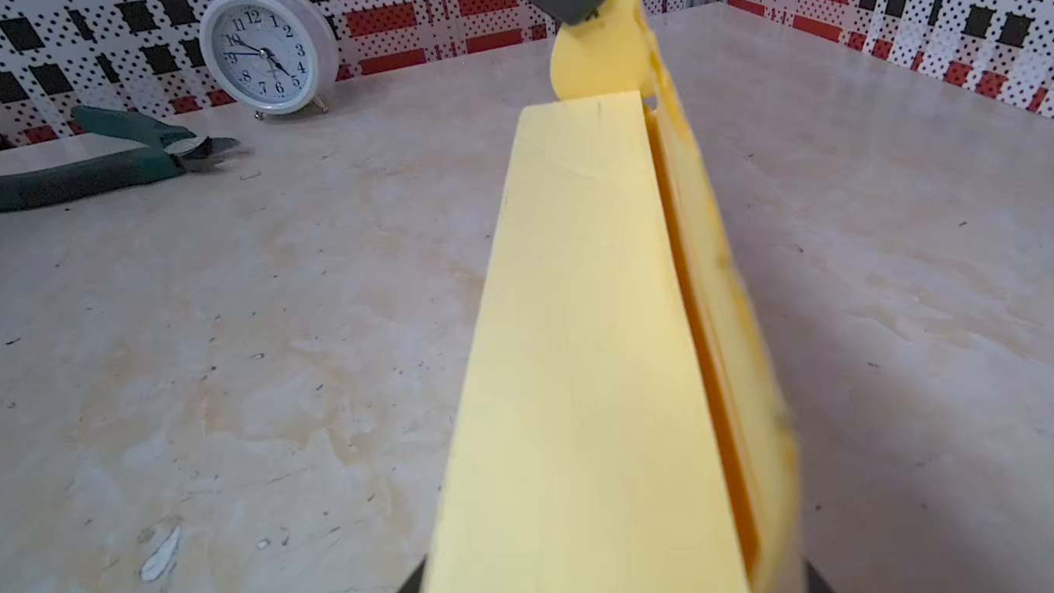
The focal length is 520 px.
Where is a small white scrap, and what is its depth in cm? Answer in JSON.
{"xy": [159, 562], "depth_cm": 16.9}
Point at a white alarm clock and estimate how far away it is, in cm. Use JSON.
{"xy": [267, 42], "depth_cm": 39.6}
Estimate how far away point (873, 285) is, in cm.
25.4
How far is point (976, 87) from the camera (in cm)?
46.5
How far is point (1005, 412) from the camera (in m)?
0.198
